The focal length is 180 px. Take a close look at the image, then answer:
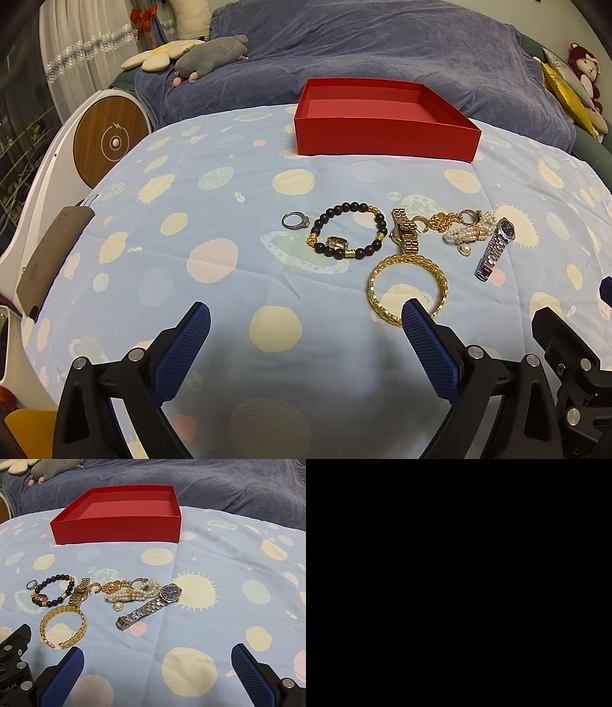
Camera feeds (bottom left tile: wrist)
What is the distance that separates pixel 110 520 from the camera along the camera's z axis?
0.286 m

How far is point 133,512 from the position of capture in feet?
1.359

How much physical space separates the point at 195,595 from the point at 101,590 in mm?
121

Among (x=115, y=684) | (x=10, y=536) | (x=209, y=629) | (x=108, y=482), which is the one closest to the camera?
(x=115, y=684)

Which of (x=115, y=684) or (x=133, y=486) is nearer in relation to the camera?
(x=115, y=684)

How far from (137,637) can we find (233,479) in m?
1.020

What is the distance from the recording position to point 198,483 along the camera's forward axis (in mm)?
781

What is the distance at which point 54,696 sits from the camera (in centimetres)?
6.4

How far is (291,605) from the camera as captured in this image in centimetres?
20.7

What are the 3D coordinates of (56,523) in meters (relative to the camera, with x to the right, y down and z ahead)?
(-0.176, -0.112, 0.285)

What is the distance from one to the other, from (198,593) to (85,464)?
147.3 centimetres

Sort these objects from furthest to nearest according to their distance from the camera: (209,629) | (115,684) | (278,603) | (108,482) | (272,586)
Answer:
(108,482) → (272,586) → (278,603) → (209,629) → (115,684)

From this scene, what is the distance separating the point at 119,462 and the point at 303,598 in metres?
1.318

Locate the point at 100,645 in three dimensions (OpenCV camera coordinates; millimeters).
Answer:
(-54, 63, 173)

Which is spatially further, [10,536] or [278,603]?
[10,536]

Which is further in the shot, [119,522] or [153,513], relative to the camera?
[153,513]

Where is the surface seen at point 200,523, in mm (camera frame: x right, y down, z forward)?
(100, -129, 365)

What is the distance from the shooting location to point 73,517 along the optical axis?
37.6 centimetres

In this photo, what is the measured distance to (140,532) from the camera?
30.2 cm

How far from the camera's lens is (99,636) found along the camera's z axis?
0.591 feet

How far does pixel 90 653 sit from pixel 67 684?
0.088 metres

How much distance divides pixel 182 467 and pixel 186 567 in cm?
96.5

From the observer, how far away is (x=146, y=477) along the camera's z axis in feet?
2.664
